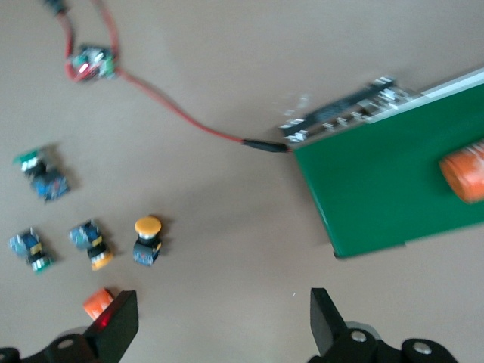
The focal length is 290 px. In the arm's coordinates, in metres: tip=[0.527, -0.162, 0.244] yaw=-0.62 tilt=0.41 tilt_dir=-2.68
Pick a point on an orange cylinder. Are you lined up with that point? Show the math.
Orange cylinder: at (463, 166)
Spot straight below the gripper: (273, 152)
Gap right in the image ≈ 0.184 m
Gap up in the image ≈ 0.022 m, after correcting for the viewing angle (in raw pixels, the point is below the landing spot)
Image right, in the arm's axes = (cos(yaw), sin(yaw)) = (cos(-0.62), sin(-0.62)) = (0.814, -0.581)
Image up, in the arm's axes = (-sin(yaw), cos(yaw)) = (0.581, 0.814)
Move = gap right * image right + gap up * image up = 0.184 * (0.814, -0.581) + 0.022 * (0.581, 0.814) = (0.163, -0.089) m
Target = tip + move = (0.527, -0.162) + (0.163, -0.089) = (0.690, -0.251) m
Distance to move = sqrt(0.163^2 + (-0.089)^2) = 0.186 m
Lined up (within 0.02 m)? 0.186 >= 0.02, so no
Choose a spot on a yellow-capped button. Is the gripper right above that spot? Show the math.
Yellow-capped button: at (147, 226)
Spot straight below the gripper: (273, 152)
Gap right in the image ≈ -0.190 m
Gap up in the image ≈ -0.123 m
Image right, in the arm's axes = (cos(yaw), sin(yaw)) = (cos(-0.62), sin(-0.62)) = (0.814, -0.581)
Image up, in the arm's axes = (-sin(yaw), cos(yaw)) = (0.581, 0.814)
Move = gap right * image right + gap up * image up = -0.190 * (0.814, -0.581) + (-0.123) * (0.581, 0.814) = (-0.226, 0.010) m
Target = tip + move = (0.527, -0.162) + (-0.226, 0.010) = (0.301, -0.152) m
Distance to move = sqrt((-0.226)^2 + 0.010^2) = 0.226 m
Lined up (within 0.02 m)? 0.226 >= 0.02, so no
